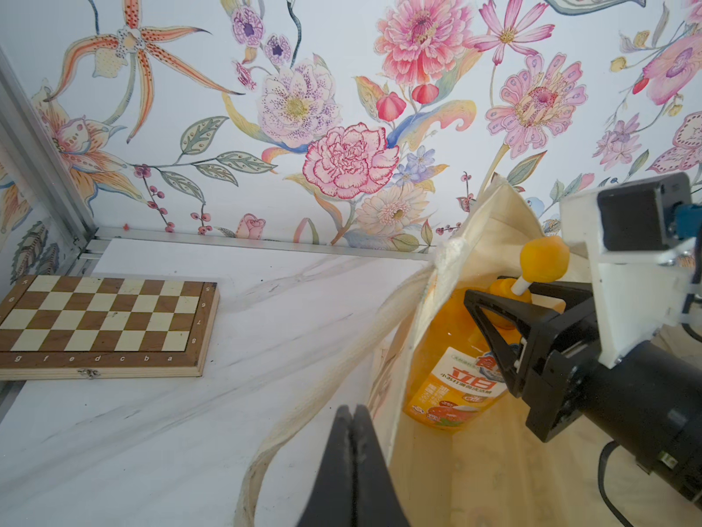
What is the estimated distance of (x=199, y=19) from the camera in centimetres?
33.4

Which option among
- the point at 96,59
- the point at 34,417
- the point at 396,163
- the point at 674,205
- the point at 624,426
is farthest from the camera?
the point at 396,163

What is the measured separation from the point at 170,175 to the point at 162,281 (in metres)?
0.161

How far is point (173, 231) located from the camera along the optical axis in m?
0.547

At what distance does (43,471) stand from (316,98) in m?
0.500

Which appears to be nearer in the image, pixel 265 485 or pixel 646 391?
pixel 646 391

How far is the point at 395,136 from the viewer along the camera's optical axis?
460 mm

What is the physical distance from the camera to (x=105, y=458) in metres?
0.320

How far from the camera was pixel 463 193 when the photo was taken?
0.556 metres

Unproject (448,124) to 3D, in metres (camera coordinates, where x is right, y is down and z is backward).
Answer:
(0.153, -0.204, -0.455)

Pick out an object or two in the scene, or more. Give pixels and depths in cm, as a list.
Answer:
- tall orange pump bottle (452,366): 28.2 cm
- folded chessboard (87,326): 36.8 cm

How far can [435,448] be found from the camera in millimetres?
366

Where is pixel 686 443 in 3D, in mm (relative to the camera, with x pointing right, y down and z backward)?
(156, 78, -137)

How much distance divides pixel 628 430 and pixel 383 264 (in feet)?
1.439

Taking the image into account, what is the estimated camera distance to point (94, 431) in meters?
0.332

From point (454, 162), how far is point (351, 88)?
0.216 m

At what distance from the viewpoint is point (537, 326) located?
0.184 m
